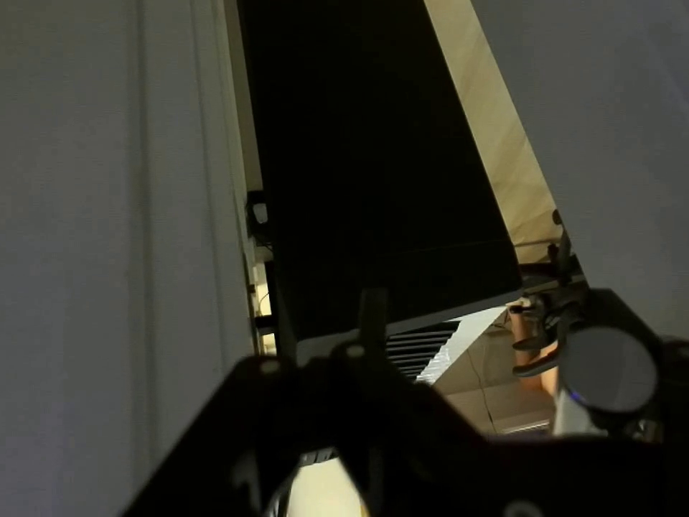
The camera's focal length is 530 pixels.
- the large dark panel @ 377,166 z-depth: 0.640 metres
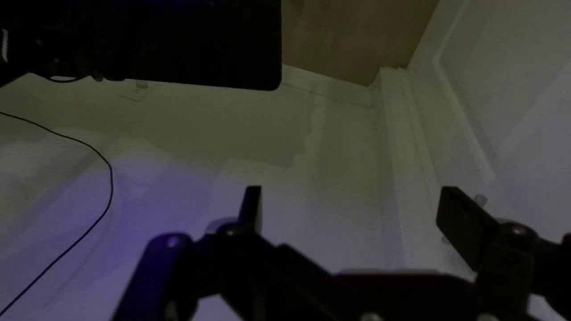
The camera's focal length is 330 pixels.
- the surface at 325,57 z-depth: 1.515 metres
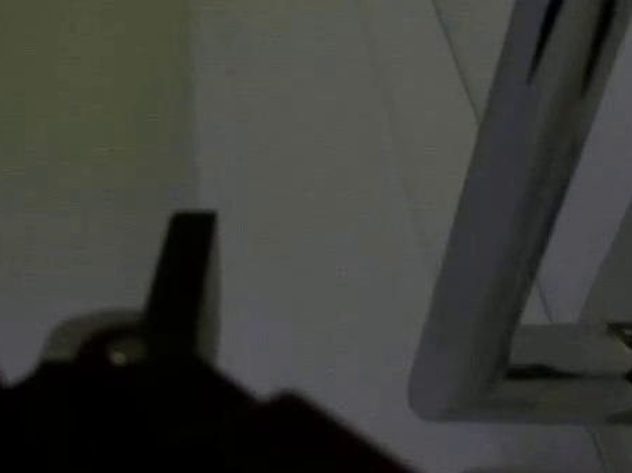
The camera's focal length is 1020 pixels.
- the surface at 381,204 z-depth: 0.354 metres
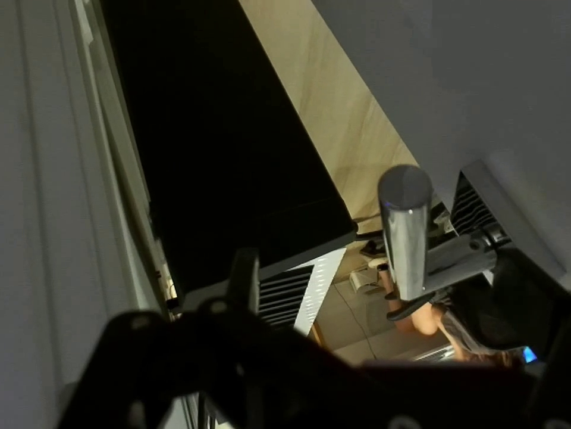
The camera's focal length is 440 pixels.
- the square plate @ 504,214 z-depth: 0.202 metres
